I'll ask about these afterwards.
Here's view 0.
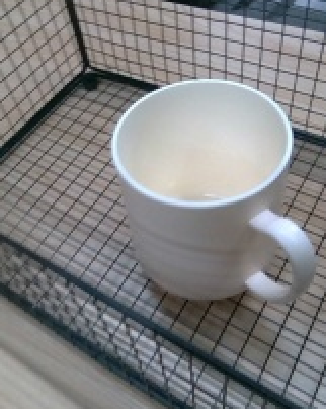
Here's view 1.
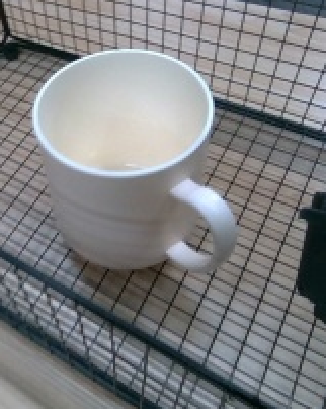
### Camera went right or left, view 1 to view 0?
left

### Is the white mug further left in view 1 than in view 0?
yes

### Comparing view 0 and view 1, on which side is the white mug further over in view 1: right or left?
left

